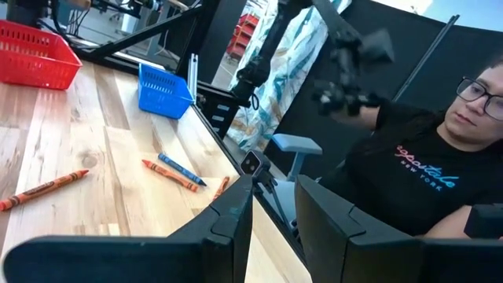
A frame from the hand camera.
The side-to-side move that centers the gripper on the blue crayon at 163,157 is sixteen centimetres left.
Seen from the wrist camera, the orange crayon at 14,200 is offset from the fingertips by twenty-four centimetres left.
The up/down move of the end effector in its own frame that lines it up with the orange crayon at 14,200 is eight centimetres down.
